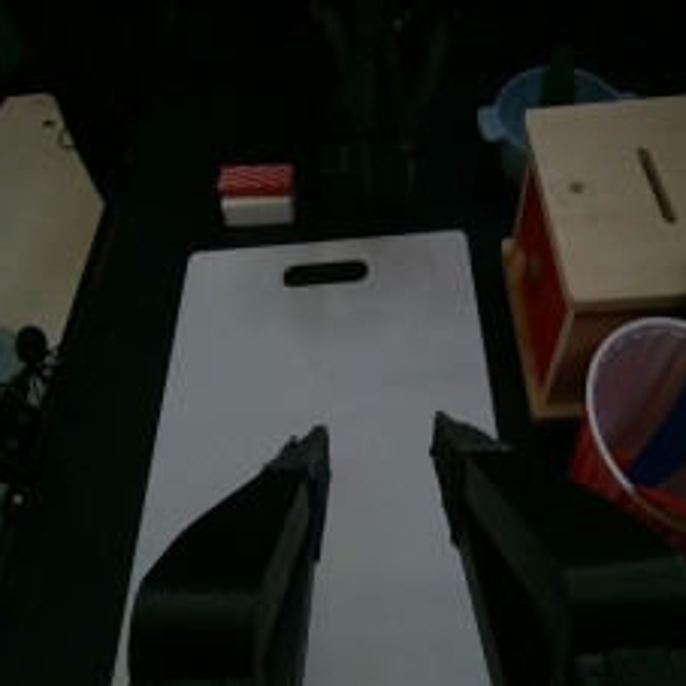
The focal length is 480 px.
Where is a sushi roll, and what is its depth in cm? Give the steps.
Location: (255, 194)
Edges: (219, 194), (291, 194)
Size in pixels = 291 - 219 = 72 px
Physical size ≈ 7.4 cm
Depth = focal length * physical size / size in pixels = 480 * 7.4 / 72 = 49.3 cm
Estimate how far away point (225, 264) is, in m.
0.472
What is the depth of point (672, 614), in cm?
7.1
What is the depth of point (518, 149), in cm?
41.8
